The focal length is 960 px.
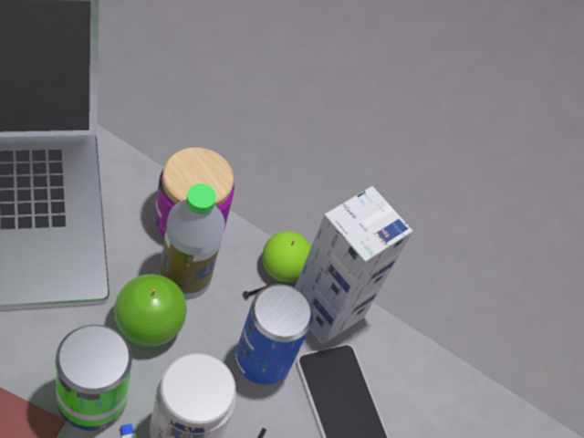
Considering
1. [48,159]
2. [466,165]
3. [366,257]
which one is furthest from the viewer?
[466,165]

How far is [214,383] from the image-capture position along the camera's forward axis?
0.936 meters

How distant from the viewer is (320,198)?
2216 millimetres

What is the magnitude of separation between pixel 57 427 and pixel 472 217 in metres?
1.453

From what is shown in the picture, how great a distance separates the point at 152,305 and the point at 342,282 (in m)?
0.204

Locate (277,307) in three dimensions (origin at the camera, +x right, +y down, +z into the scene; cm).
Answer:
(-1.5, 9.2, 99.4)

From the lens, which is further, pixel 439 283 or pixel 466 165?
pixel 466 165

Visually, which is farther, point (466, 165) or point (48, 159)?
point (466, 165)

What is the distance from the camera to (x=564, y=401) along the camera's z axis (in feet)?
6.741

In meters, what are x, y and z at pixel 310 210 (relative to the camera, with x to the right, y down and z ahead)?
(0.043, -0.020, 2.193)

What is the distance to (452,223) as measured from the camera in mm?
2250

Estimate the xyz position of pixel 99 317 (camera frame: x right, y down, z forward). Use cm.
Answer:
(-21.7, 11.1, 108.4)

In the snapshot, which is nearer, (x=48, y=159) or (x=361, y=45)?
(x=48, y=159)

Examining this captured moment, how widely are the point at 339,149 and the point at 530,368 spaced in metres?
0.672

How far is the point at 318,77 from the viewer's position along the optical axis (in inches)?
95.06

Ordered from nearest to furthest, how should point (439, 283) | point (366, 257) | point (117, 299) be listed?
point (366, 257), point (117, 299), point (439, 283)

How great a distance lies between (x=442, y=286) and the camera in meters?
2.150

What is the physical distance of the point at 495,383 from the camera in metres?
1.135

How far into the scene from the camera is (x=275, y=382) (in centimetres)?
107.5

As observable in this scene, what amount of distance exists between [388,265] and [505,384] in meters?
1.121

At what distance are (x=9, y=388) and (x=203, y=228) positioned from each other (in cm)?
26.8

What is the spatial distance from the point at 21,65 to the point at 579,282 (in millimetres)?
1531

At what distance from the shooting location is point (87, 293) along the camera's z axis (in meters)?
1.083
